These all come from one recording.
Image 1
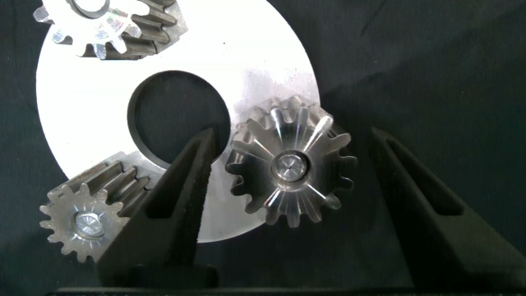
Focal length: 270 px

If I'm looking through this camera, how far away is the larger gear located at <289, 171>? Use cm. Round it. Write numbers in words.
ten centimetres

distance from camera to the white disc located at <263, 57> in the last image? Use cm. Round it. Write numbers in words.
eleven centimetres

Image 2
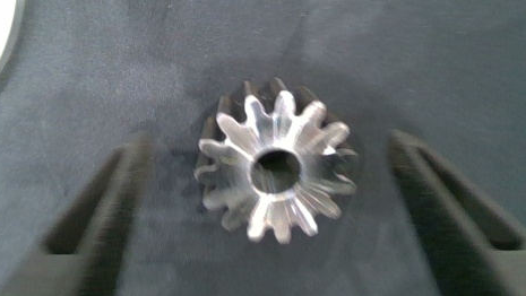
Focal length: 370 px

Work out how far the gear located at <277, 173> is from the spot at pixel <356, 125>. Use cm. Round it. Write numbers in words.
four centimetres

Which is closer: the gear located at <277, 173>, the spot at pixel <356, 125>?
the gear located at <277, 173>

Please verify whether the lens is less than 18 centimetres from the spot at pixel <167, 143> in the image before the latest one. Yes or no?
yes

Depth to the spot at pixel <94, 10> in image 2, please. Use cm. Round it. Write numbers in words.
twelve centimetres

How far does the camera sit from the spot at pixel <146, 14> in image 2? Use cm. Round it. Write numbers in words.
twelve centimetres

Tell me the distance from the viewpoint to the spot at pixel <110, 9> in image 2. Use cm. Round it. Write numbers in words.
twelve centimetres

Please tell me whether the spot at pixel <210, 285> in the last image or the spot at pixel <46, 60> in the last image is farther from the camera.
the spot at pixel <210, 285> in the last image

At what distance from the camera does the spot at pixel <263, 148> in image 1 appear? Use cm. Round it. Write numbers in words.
ten centimetres

